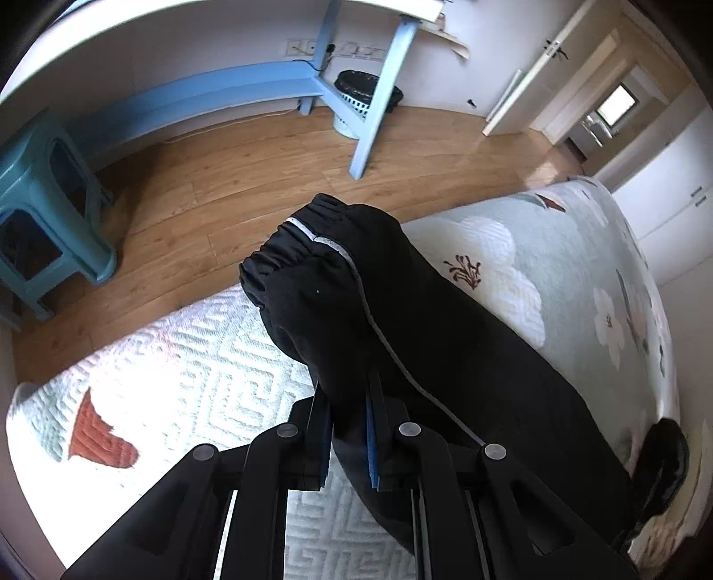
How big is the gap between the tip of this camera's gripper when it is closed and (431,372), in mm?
49

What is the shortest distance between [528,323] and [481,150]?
172.2cm

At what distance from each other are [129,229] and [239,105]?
0.60 m

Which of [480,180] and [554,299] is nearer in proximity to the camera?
[554,299]

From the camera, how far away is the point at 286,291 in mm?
112

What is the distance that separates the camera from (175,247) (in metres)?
0.71

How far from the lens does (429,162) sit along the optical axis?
119.1 cm

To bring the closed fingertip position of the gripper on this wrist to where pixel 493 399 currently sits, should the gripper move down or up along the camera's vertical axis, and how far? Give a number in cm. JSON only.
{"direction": "down", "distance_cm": 3.0}

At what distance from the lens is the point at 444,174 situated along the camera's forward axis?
1191 mm

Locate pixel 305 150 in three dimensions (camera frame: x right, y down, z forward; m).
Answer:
(-0.193, -0.625, 0.995)

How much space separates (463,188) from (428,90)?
0.74 m

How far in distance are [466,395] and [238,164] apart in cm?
105.7

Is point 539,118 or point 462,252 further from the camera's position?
point 539,118

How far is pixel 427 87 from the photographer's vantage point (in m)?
1.23

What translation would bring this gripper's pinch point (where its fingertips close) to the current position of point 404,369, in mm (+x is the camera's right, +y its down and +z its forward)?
(28, 0, 11)

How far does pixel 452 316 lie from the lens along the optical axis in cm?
17.0

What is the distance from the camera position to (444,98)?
1366 millimetres

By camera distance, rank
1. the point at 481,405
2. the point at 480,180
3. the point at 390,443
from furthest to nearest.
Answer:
the point at 480,180 → the point at 481,405 → the point at 390,443

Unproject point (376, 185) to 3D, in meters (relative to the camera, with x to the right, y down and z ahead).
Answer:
(0.099, -0.468, 1.024)

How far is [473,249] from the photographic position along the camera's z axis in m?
0.23

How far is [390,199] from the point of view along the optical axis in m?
1.02

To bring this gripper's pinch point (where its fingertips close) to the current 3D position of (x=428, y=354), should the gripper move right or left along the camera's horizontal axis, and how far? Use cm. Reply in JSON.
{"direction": "right", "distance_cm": 4.5}

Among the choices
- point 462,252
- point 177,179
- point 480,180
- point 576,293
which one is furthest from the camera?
point 480,180

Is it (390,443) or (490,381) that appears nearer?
(390,443)

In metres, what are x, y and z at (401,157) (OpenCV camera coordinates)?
(0.232, -0.675, 1.138)

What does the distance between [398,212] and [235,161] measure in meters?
0.66

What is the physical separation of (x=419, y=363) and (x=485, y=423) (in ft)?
0.22
